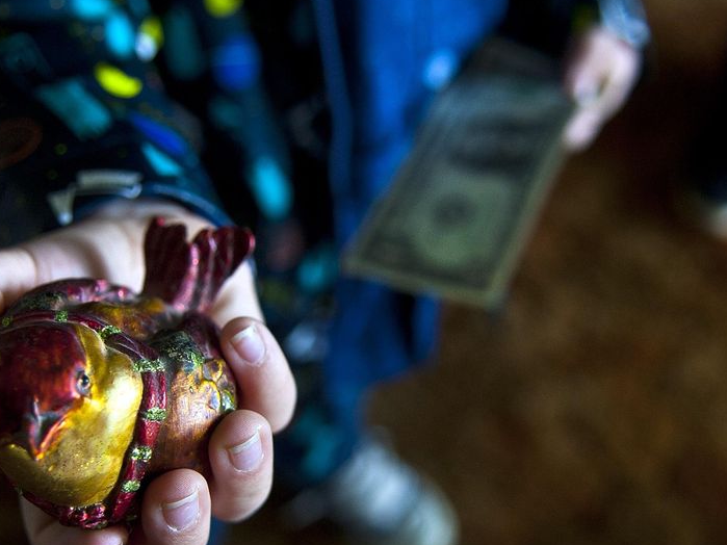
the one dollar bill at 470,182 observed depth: 559 millimeters
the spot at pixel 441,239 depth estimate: 530 millimeters
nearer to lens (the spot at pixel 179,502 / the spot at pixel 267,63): The spot at pixel 179,502
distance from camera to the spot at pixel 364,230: 527 millimeters
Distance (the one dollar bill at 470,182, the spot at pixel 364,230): 68 millimeters
